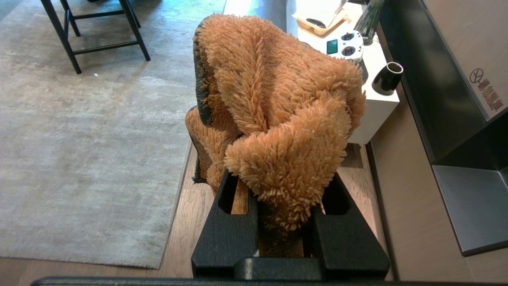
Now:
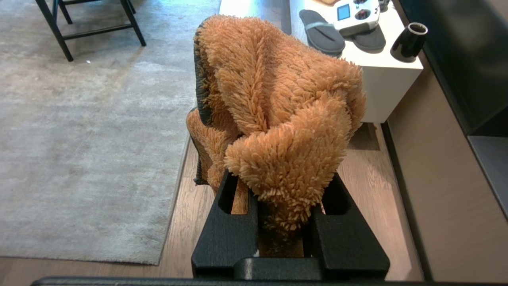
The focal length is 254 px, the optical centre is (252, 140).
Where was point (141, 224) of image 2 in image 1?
[144, 231]
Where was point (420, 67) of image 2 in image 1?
[397, 100]
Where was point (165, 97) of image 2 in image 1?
[167, 112]
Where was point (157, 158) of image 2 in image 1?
[159, 170]
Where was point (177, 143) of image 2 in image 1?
[178, 156]
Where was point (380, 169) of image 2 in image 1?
[362, 185]
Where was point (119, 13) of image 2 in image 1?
[125, 27]
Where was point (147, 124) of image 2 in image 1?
[150, 138]
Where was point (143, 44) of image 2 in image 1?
[148, 59]
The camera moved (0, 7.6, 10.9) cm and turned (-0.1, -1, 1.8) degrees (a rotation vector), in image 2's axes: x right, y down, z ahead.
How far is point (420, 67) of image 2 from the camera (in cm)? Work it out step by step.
Match in image 1: (397, 100)
Lens distortion: small
With the camera's turn undone = (397, 100) rotated by (0.1, 1, -1.8) degrees = (402, 94)
Shift in y = 94 − 67 = 27 px
Pixels from centre = 94 − 140 = -46 px
Depth = (focal length × move down − pixels from centre × move ahead) / shift = (254 × 7.6 − (-46) × 10.9) / 27 = (1930.4 − (-501.4)) / 27 = 2431.8 / 27 = 90.1 cm
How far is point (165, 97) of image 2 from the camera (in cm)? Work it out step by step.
Match in image 1: (167, 112)
Lens distortion: small
With the camera's turn undone = (167, 112) rotated by (0.1, 1, -1.8) degrees = (171, 114)
Shift in y = 114 − 97 = 17 px
Pixels from centre = 114 − 140 = -26 px
Depth = (focal length × move down − pixels from centre × move ahead) / shift = (254 × 7.6 − (-26) × 10.9) / 17 = (1930.4 − (-283.4)) / 17 = 2213.8 / 17 = 130.2 cm
